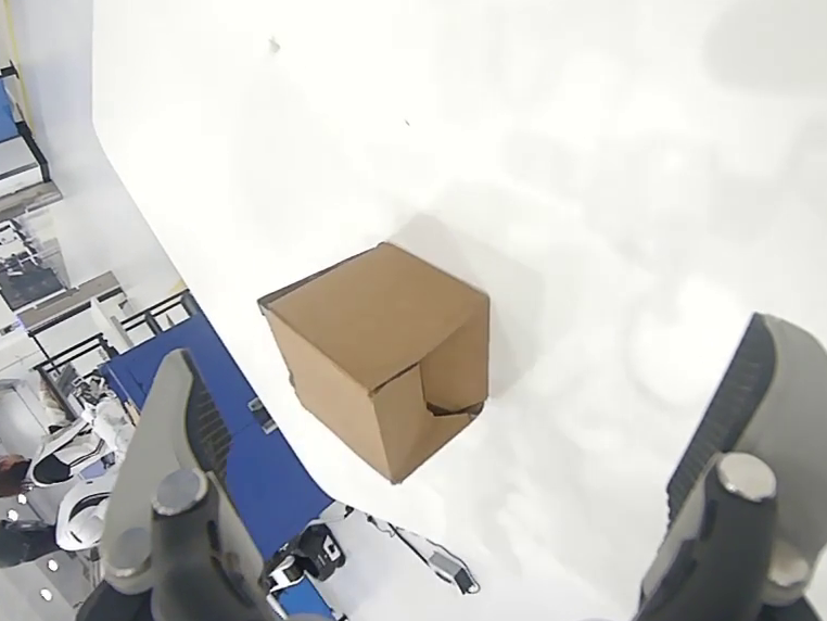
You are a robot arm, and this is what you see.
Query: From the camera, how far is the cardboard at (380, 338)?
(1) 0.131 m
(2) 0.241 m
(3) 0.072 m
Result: (2)
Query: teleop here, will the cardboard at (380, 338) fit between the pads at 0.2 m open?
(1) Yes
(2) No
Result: (1)
